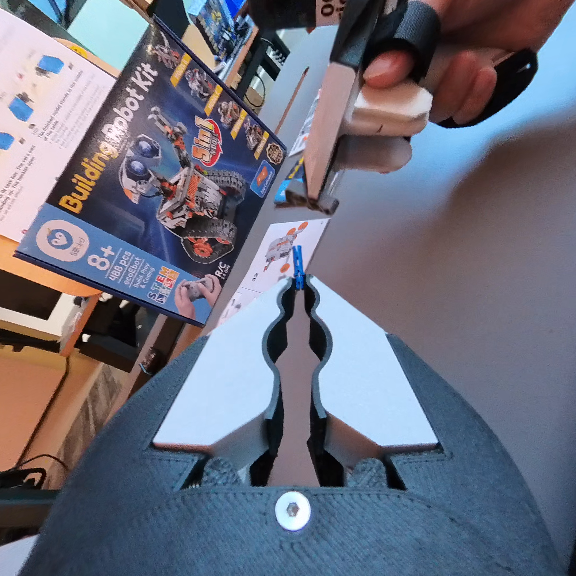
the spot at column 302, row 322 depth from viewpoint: 28.3 centimeters.
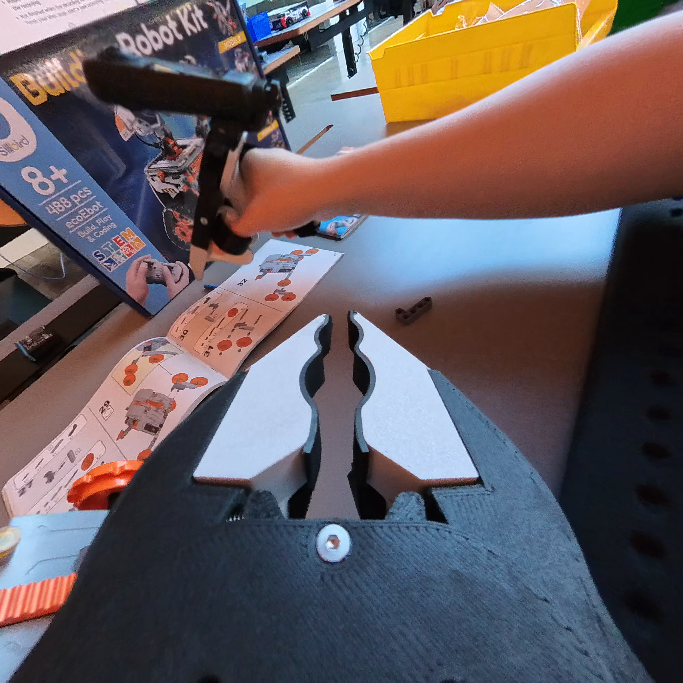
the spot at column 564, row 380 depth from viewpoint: 18.4 centimeters.
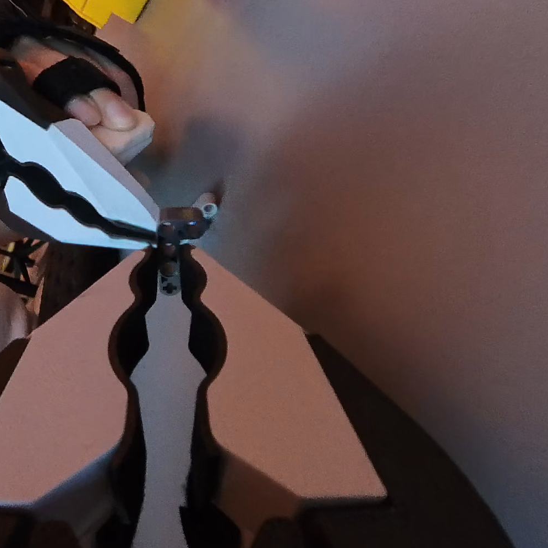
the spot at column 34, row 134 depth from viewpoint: 17.0 centimeters.
